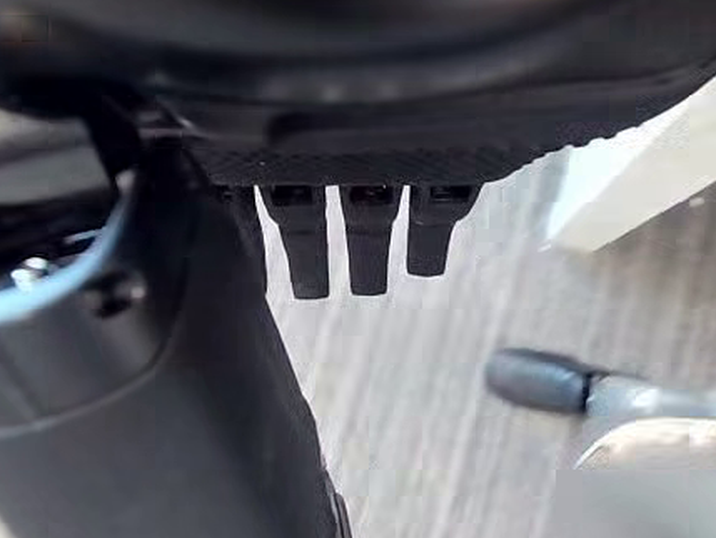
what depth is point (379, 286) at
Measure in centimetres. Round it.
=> 18
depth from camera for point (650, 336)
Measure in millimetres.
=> 595
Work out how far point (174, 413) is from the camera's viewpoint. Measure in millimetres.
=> 52
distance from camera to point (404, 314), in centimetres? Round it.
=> 63
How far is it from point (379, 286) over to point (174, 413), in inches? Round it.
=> 5
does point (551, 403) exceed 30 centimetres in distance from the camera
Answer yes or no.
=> Yes.
